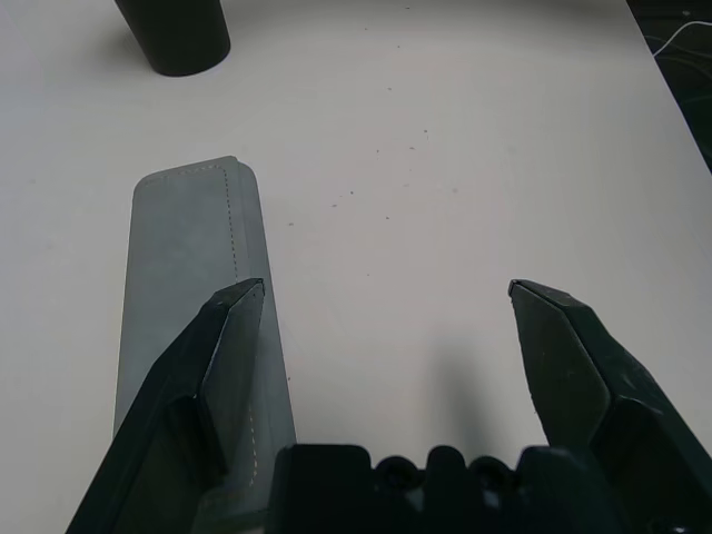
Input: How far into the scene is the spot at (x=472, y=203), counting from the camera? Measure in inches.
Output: Roughly 8.5 inches
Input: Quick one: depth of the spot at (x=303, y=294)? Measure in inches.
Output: Roughly 7.6 inches
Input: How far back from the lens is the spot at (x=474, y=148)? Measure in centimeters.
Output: Roughly 23.8 centimeters
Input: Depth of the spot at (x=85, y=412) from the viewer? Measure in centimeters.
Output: Roughly 16.9 centimeters
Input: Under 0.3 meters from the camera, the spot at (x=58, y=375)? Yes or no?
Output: Yes
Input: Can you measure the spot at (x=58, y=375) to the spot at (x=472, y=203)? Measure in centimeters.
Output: Roughly 19.9 centimeters
